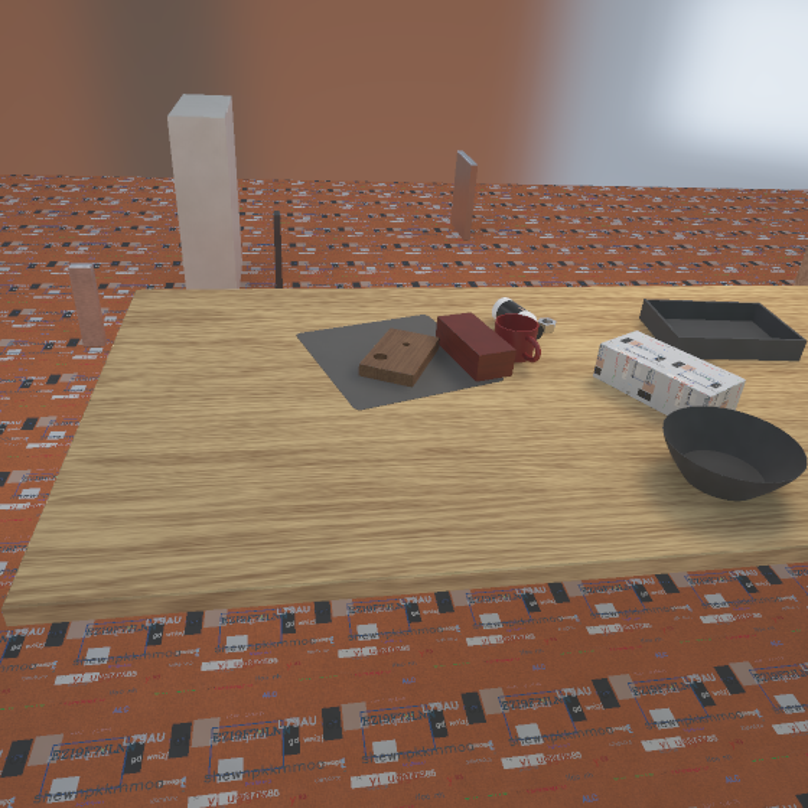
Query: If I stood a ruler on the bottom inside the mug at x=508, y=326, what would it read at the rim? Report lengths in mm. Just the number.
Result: 56
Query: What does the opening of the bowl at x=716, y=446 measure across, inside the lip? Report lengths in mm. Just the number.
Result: 178
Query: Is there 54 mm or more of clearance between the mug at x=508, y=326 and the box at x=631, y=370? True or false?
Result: True.
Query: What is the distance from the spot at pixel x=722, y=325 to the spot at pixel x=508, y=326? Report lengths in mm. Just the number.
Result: 473
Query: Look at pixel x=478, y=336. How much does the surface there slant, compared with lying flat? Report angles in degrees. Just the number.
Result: 0
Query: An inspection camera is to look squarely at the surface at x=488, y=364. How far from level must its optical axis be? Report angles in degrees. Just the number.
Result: 0
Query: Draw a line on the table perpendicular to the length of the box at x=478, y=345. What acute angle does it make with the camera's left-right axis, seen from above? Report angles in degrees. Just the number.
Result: 25
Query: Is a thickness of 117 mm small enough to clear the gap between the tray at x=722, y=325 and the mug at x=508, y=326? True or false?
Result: True.
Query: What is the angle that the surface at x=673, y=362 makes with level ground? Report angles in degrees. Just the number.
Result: 0
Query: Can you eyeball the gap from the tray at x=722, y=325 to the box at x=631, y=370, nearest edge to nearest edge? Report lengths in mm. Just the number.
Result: 86
